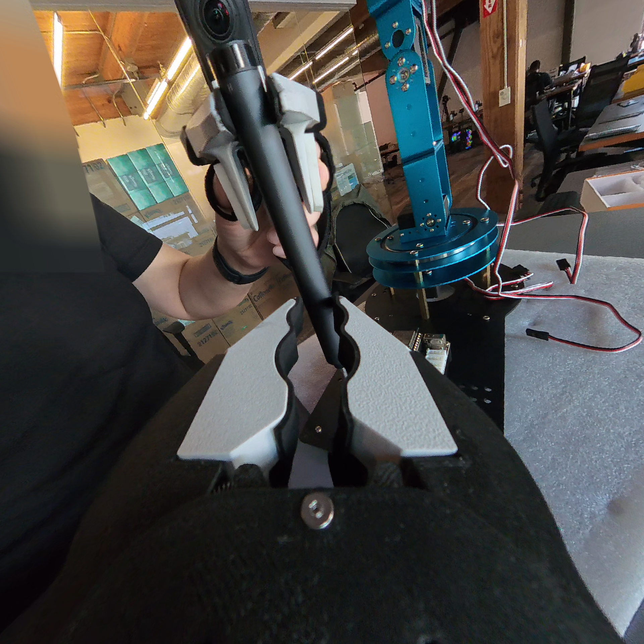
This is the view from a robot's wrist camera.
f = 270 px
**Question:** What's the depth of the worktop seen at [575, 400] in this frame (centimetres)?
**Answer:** 16.5

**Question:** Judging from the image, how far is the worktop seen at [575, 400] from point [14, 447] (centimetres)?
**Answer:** 38.2

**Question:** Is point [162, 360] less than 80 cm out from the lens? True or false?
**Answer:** true

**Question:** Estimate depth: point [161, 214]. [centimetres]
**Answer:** 200.6

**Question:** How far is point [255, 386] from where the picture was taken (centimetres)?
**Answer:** 8.1

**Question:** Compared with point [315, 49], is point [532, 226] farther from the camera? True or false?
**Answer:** false

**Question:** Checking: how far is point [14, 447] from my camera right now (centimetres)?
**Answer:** 19.6

